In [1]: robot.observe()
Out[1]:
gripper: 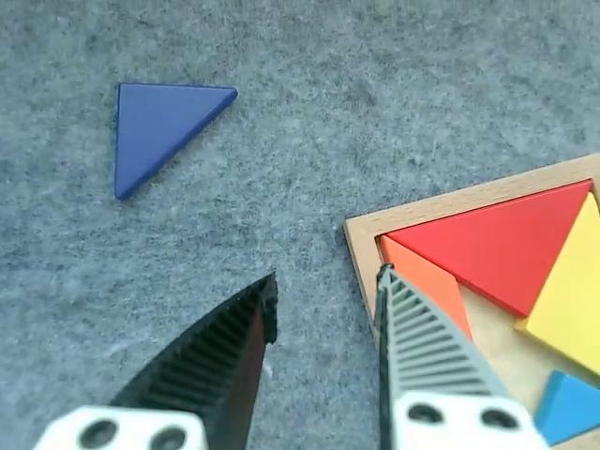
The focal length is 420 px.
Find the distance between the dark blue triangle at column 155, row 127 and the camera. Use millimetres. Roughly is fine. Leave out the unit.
172

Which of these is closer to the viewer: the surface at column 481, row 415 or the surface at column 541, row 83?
surface at column 481, row 415

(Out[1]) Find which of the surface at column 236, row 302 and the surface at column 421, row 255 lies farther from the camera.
surface at column 421, row 255

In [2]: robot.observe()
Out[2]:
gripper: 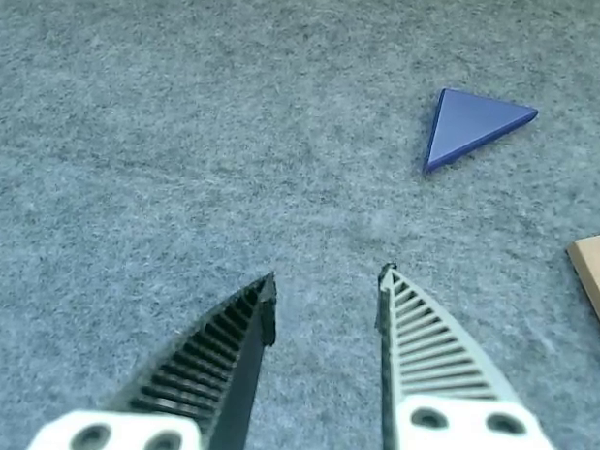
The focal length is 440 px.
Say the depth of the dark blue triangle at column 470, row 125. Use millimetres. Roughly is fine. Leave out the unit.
213

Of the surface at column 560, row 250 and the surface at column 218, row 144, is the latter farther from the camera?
yes

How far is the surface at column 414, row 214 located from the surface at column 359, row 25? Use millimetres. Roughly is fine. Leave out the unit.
123

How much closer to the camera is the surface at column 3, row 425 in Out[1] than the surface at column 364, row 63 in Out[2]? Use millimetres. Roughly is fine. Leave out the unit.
81

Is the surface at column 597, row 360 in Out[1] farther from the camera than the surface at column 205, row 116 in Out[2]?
no

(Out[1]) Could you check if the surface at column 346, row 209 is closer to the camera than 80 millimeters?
no

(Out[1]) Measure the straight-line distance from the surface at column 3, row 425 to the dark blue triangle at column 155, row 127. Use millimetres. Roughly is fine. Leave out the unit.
131

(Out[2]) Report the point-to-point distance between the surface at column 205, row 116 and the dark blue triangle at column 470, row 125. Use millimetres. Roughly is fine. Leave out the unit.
135

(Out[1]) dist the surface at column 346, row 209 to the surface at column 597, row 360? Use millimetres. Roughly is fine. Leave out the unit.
123

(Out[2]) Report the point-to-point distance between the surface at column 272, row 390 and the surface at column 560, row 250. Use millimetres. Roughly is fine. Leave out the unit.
140

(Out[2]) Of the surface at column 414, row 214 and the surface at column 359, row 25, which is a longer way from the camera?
surface at column 359, row 25

